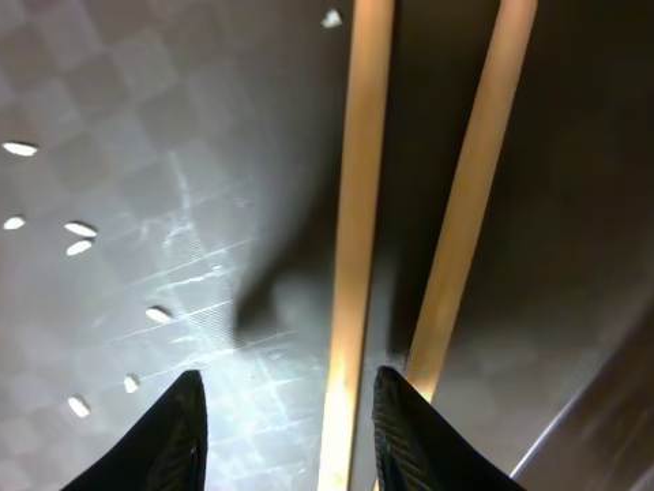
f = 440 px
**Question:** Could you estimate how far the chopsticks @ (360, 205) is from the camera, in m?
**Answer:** Maybe 0.093 meters.

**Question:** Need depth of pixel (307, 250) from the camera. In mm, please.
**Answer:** Its depth is about 100 millimeters.

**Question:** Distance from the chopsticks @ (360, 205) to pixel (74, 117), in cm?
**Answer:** Looks like 6.6 centimeters.

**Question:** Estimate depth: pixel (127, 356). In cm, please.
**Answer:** Approximately 11.3 centimeters.

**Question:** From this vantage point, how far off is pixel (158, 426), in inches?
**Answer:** It's 2.8 inches away.

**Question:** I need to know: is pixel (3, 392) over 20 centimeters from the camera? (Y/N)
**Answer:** N.

